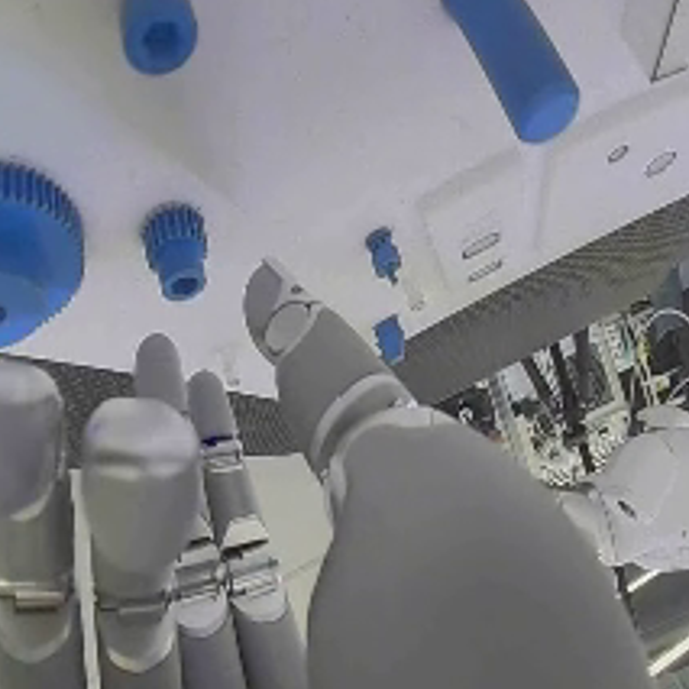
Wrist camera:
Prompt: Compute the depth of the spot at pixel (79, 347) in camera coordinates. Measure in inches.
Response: approximately 7.3 inches

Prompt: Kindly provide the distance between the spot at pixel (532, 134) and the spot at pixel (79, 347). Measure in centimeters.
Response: approximately 19.4 centimeters

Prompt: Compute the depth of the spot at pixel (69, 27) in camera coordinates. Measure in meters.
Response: approximately 0.079 meters

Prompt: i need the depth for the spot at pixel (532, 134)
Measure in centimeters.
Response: approximately 9.2 centimeters

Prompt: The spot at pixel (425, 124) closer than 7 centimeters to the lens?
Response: no

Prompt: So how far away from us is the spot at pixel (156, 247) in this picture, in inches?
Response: approximately 5.6 inches

